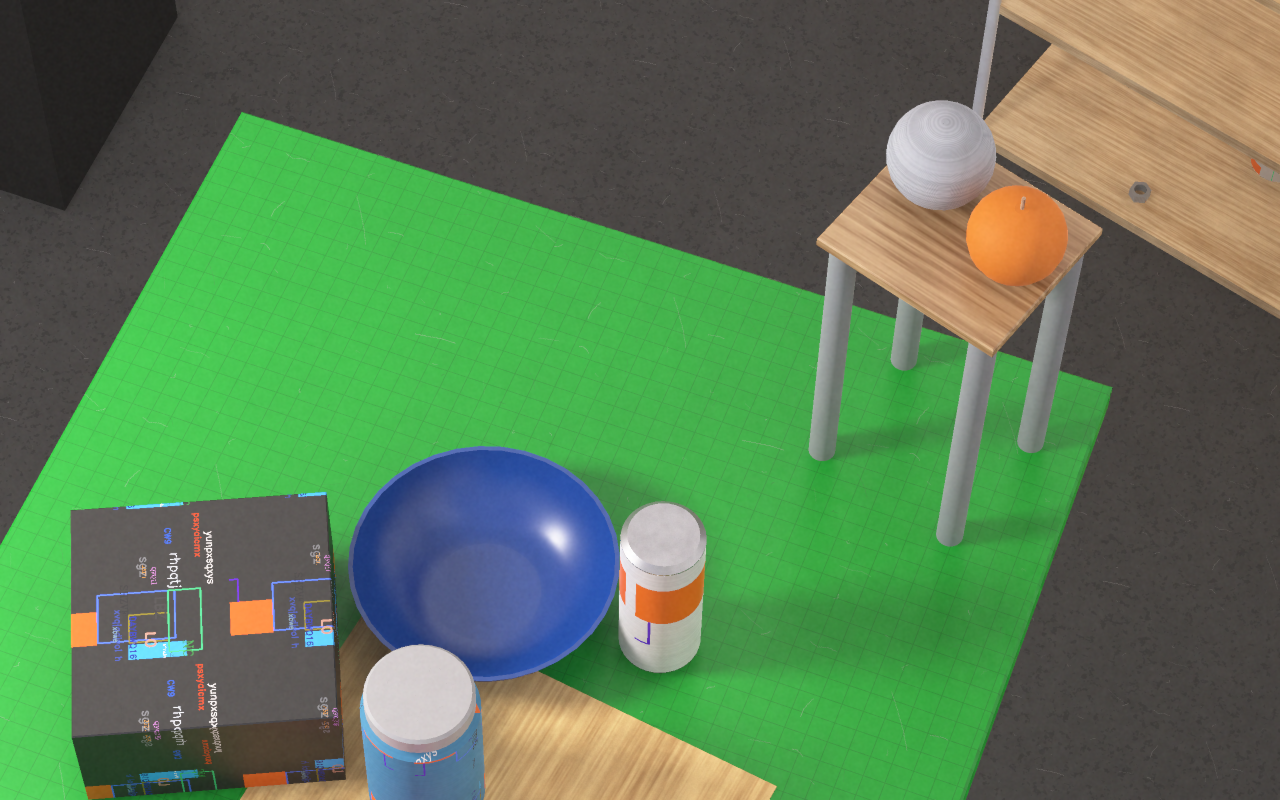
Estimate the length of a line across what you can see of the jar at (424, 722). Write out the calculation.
True size ≈ 7.2 cm
Edge pixels: (361, 722), (481, 722)
Apparent size = 481 - 361 = 120 px
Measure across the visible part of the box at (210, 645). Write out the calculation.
True size ≈ 16.4 cm
Edge pixels: (71, 655), (338, 636)
Apparent size = √((338 - 71)² + (655 - 636)²) = 268 px
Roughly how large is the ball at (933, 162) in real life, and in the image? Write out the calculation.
True size ≈ 6.5 cm
Edge pixels: (903, 193), (979, 117)
Apparent size = √((979 - 903)² + (193 - 117)²) = 107 px
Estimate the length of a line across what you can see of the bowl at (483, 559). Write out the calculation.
True size ≈ 17.2 cm
Edge pixels: (362, 514), (608, 606)
Apparent size = √((608 - 362)² + (606 - 514)²) = 263 px
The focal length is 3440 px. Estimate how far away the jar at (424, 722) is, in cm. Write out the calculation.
Distance = focal length · true size / apparent size = 3440 · 7.2 / 120 = 206.4 cm
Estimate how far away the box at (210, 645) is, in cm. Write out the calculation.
Distance = focal length · true size / apparent size = 3440 · 16.4 / 268 = 210.5 cm
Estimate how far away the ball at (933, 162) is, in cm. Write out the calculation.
Distance = focal length · true size / apparent size = 3440 · 6.5 / 107 = 209.0 cm
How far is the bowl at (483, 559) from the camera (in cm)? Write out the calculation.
Distance = focal length · true size / apparent size = 3440 · 17.2 / 263 = 225.0 cm
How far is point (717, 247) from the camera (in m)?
3.504
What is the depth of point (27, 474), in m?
3.345
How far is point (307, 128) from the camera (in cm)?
357.9
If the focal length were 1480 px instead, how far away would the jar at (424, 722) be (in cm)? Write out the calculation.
Distance = focal length · true size / apparent size = 1480 · 7.2 / 120 = 88.8 cm
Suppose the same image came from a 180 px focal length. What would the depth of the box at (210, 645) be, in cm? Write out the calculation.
Distance = focal length · true size / apparent size = 180 · 16.4 / 268 = 11.0 cm
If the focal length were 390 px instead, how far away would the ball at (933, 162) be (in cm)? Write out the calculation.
Distance = focal length · true size / apparent size = 390 · 6.5 / 107 = 23.7 cm
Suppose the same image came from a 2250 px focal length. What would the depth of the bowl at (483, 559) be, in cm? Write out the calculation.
Distance = focal length · true size / apparent size = 2250 · 17.2 / 263 = 147.1 cm
